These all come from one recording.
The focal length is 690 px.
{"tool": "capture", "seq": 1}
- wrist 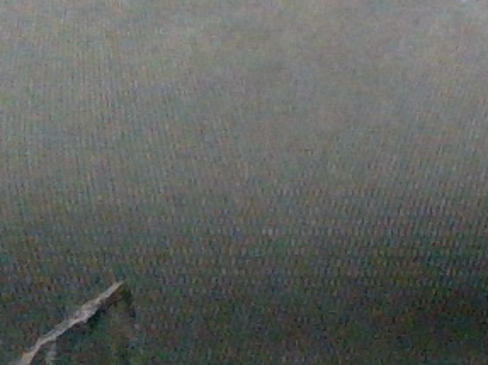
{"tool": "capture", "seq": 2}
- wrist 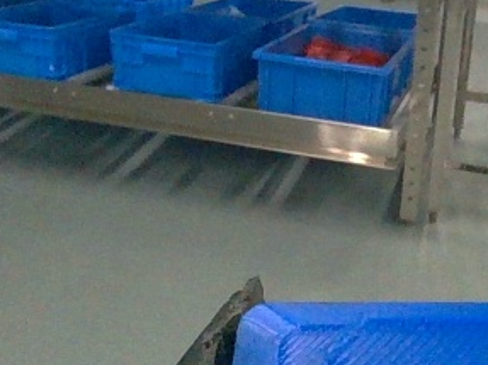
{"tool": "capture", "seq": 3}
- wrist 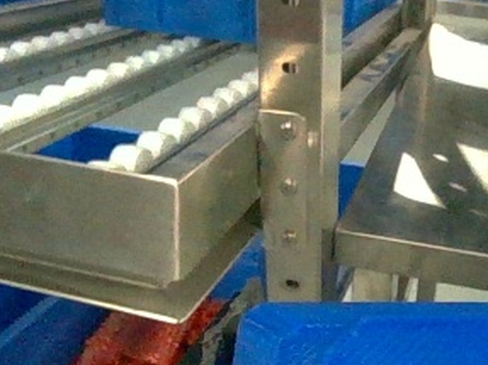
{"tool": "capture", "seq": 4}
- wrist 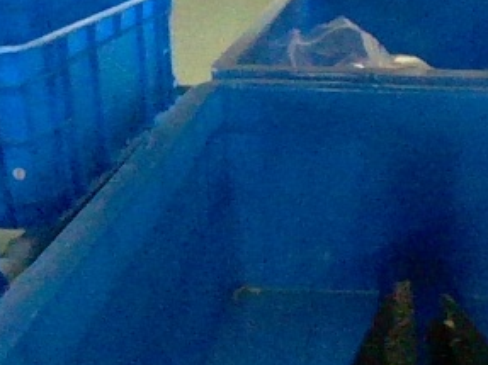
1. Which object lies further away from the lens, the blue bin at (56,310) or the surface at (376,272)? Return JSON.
{"result": "surface at (376,272)"}
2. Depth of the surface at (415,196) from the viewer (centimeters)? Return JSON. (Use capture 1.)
{"result_cm": 16.5}
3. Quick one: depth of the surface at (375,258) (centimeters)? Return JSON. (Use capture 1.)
{"result_cm": 16.3}
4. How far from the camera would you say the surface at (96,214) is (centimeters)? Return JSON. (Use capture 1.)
{"result_cm": 17.9}
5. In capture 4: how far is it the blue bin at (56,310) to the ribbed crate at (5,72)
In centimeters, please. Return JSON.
{"result_cm": 38.2}
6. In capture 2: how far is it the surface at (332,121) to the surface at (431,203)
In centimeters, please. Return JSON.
{"result_cm": 42.5}
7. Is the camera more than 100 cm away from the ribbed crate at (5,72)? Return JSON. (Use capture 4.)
{"result": false}
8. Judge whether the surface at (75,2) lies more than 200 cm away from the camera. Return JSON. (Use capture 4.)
{"result": false}
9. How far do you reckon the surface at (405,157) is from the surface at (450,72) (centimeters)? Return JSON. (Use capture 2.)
{"result_cm": 26.4}
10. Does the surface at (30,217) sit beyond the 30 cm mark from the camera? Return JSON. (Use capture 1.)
{"result": false}
